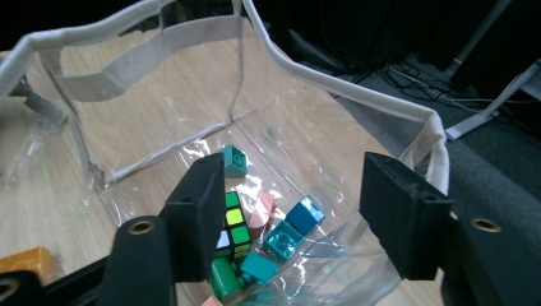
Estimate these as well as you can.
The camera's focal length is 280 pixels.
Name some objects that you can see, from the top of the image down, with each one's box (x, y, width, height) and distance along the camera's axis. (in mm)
1. clear plastic bag: [0, 0, 448, 305]; 375 mm
2. teal toy block: [221, 144, 27, 34]; 346 mm
3. rubik's cube: [214, 191, 37, 70]; 250 mm
4. blue toy block: [285, 196, 40, 40]; 306 mm
5. blue toy block: [263, 221, 41, 42]; 296 mm
6. orange toy block: [0, 246, 52, 37]; 249 mm
7. blue toy block: [241, 252, 37, 34]; 261 mm
8. teal toy block: [211, 258, 34, 42]; 239 mm

